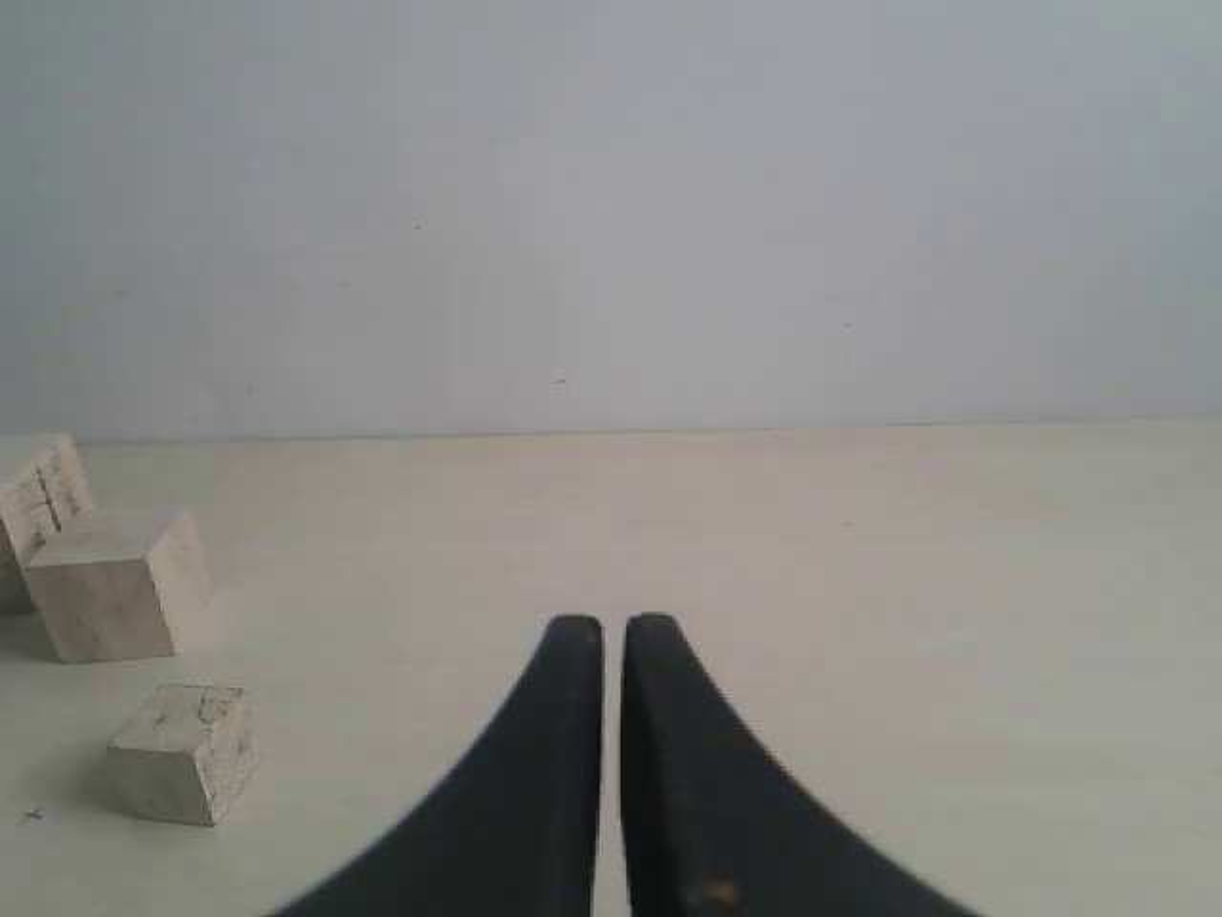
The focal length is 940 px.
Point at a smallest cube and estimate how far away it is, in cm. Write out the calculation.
Location: (184, 755)
Endpoints: (108, 749), (253, 759)
Size in the image = √((253 - 108)² + (759 - 749)²) = 145 px
Real size ≈ 5.7 cm
Depth = focal length × real size / size in the image = 940 × 5.7 / 145 = 37.0 cm
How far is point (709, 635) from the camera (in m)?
0.479
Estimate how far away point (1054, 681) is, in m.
0.435
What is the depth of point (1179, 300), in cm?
63.0
